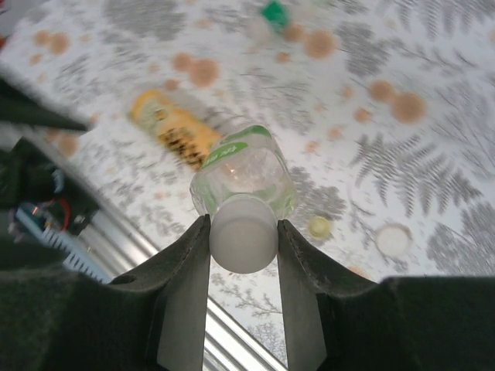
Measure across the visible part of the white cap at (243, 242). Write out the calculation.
Physical size ≈ 3.6 cm
Opposite edges: (243, 195), (243, 273)
Size in pixels = 273 − 195 = 78 px
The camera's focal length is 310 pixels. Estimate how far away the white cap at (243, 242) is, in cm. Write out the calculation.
Distance from the camera = focal length × physical size ÷ size in pixels = 310 × 3.6 ÷ 78 = 14.3 cm
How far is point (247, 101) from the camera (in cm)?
44.3
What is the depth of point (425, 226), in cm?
38.1
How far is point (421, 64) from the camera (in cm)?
39.0
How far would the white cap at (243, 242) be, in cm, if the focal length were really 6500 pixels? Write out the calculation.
Distance from the camera = focal length × physical size ÷ size in pixels = 6500 × 3.6 ÷ 78 = 300.0 cm
